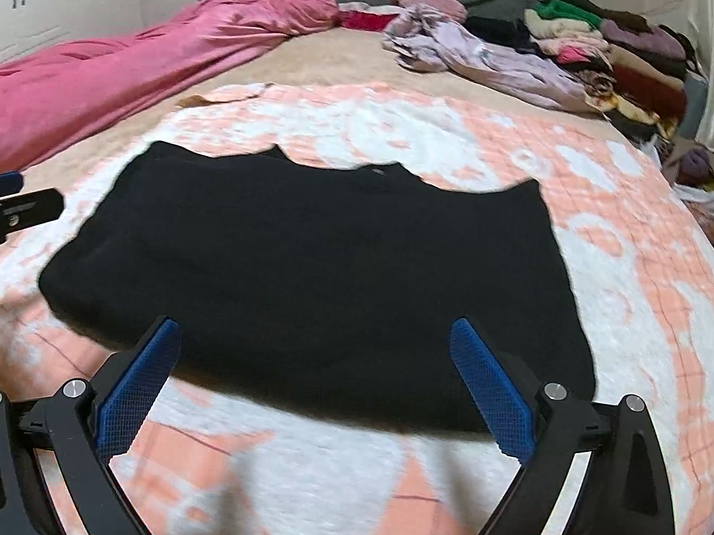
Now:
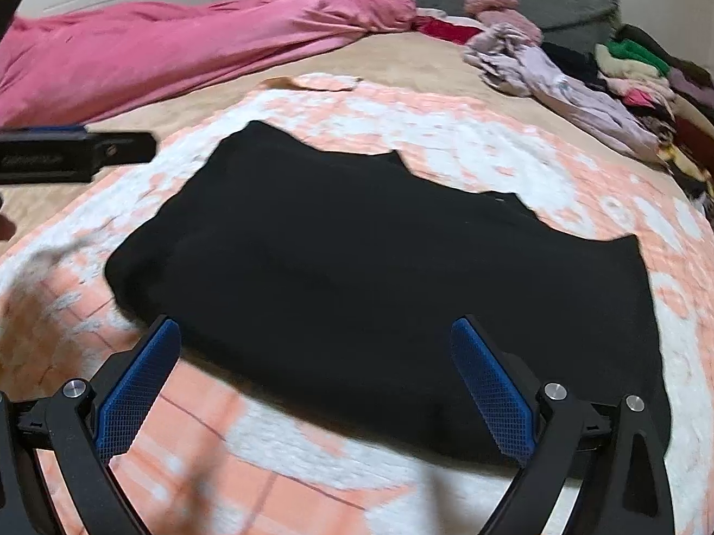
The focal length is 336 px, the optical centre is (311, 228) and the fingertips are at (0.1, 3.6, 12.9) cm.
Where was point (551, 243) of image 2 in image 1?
[438, 203]
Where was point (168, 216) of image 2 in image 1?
[85, 236]
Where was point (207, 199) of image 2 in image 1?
[116, 216]
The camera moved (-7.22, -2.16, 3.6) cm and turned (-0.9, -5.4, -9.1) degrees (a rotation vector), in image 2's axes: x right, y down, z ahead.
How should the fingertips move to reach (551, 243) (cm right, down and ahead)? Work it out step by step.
In image 1: (438, 203)
Lens distortion: too large to triangulate
Estimated depth ≈ 24.2 cm
Right of the camera ≈ 21.3 cm
Down from the camera ≈ 1.4 cm
Offset = (right, down, depth) - fingertips = (21.3, 1.4, 24.2) - (0.1, 3.6, 12.9) = (21.2, -2.2, 11.3) cm
Would closing now pinch that exact spot? no
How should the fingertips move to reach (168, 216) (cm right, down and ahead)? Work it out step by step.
In image 1: (85, 236)
Lens distortion: too large to triangulate
Estimated depth ≈ 24.4 cm
Right of the camera ≈ -11.2 cm
Down from the camera ≈ -1.0 cm
Offset = (right, down, depth) - fingertips = (-11.2, -1.0, 24.4) - (0.1, 3.6, 12.9) = (-11.3, -4.6, 11.5) cm
Would closing now pinch that exact spot? no
